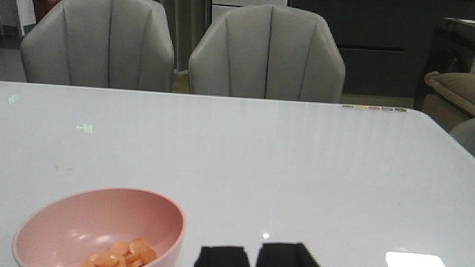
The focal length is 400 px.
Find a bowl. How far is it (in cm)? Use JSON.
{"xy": [82, 223], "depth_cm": 37.1}
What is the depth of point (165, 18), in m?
1.309
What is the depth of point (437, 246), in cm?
44.3
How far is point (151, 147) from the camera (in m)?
0.636
